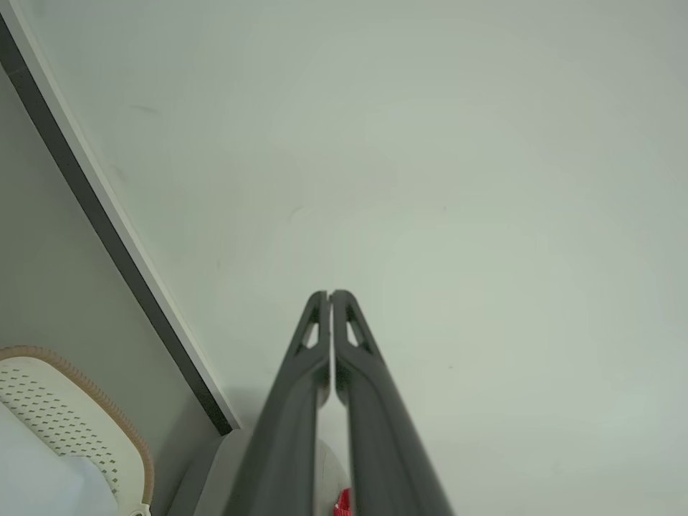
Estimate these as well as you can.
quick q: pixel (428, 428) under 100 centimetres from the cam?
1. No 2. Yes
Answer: 2.
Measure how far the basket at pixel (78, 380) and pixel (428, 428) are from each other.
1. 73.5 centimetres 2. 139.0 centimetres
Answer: 1.
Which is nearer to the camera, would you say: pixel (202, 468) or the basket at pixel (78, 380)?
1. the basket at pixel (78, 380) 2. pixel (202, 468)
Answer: 1.
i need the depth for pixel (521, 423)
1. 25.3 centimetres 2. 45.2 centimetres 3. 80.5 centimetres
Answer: 3.
